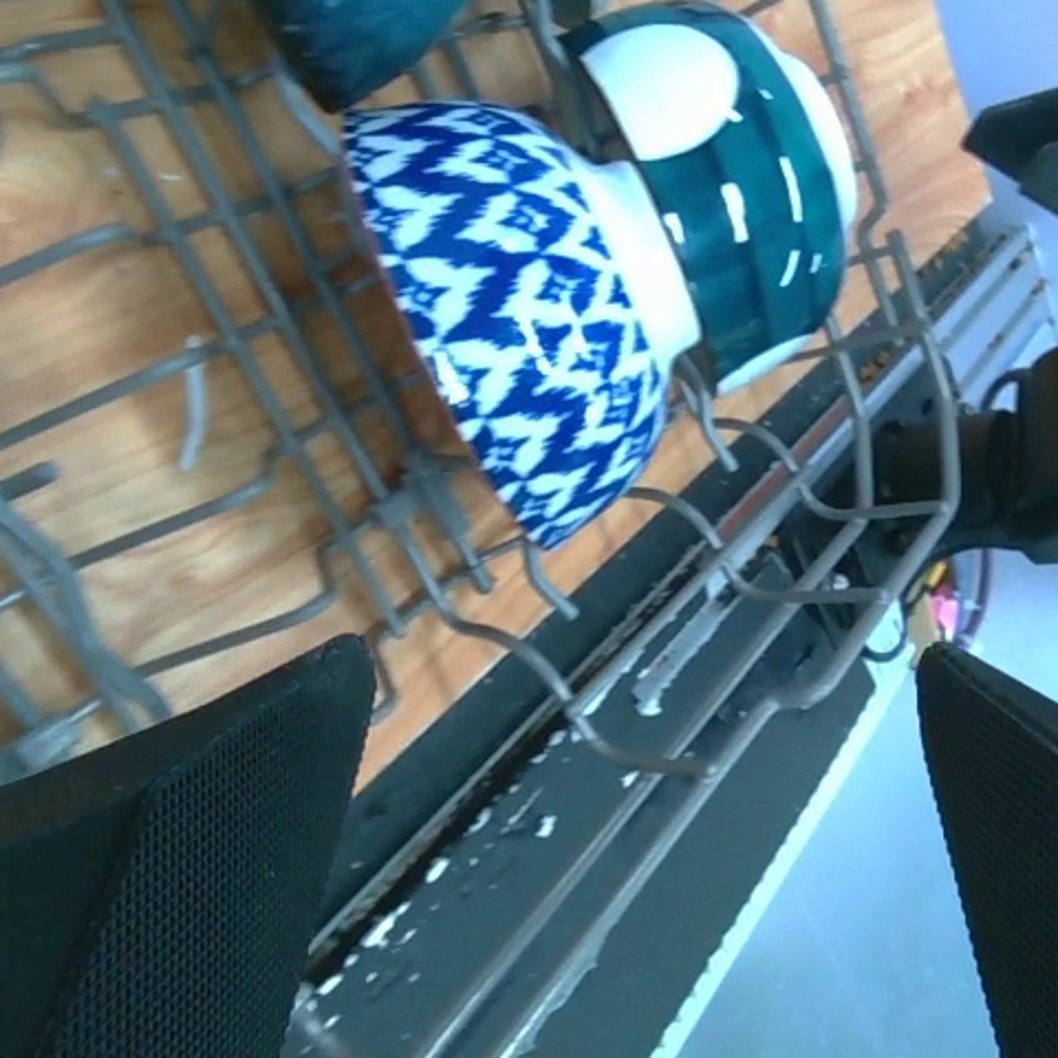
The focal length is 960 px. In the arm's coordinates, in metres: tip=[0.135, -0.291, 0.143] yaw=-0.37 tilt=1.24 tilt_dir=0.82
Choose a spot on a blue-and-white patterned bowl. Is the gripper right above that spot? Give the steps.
Blue-and-white patterned bowl: pixel (525, 252)
Spot straight below the gripper: (248, 677)
Gap right in the picture ≈ 0.003 m
Gap up in the picture ≈ 0.083 m
Picture right, in the arm's axes = (cos(yaw), sin(yaw)) = (cos(-0.37), sin(-0.37)) = (0.932, -0.362)
Picture up, in the arm's axes = (-sin(yaw), cos(yaw)) = (0.362, 0.932)
Move = gap right * picture right + gap up * picture up = 0.003 * (0.932, -0.362) + 0.083 * (0.362, 0.932) = (0.033, 0.076) m
Target = tip + move = (0.135, -0.291) + (0.033, 0.076) = (0.168, -0.215) m
Length of the move = sqrt(0.033^2 + 0.076^2) = 0.083 m
Lined up (within 0.02 m)? 0.083 >= 0.02, so no
